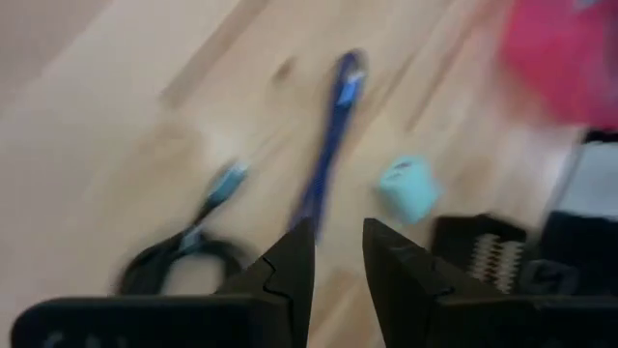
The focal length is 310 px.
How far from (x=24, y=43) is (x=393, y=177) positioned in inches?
9.95

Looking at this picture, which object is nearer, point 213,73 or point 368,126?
point 213,73

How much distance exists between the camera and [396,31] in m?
0.273

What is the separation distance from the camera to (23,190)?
0.155 metres

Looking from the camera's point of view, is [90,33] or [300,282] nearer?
[300,282]

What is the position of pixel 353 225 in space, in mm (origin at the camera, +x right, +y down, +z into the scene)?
(37, 43, 274)

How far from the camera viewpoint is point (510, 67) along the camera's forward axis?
366 millimetres

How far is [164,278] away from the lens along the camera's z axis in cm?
18.6

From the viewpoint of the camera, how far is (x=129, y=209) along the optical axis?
180mm

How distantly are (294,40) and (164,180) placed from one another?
0.130 m

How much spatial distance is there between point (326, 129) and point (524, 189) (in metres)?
0.341

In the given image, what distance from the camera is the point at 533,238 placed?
1.115 feet

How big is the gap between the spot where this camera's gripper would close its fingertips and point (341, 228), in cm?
16.0

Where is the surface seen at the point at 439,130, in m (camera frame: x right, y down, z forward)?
(0.131, -0.047, 0.321)

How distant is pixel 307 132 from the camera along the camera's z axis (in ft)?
0.781

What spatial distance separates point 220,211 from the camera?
209mm

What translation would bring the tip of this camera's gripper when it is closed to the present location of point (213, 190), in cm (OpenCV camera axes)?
(-7.4, -1.0, 9.4)

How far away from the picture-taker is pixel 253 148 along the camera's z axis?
0.710 ft

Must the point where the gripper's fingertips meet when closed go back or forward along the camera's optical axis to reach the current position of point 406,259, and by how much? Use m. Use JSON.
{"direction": "back", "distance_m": 0.036}

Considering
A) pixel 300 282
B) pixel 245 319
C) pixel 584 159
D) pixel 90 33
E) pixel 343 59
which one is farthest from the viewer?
pixel 584 159

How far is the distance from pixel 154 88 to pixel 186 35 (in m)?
0.037

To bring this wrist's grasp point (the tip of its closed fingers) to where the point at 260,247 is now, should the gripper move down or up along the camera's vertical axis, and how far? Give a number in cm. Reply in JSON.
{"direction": "down", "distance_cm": 3.3}

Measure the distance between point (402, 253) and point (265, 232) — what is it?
163 millimetres

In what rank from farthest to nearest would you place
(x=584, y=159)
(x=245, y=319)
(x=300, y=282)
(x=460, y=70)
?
(x=584, y=159)
(x=460, y=70)
(x=300, y=282)
(x=245, y=319)

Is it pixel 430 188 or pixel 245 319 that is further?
pixel 430 188

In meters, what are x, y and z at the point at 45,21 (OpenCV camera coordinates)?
(-0.130, -0.076, 0.151)
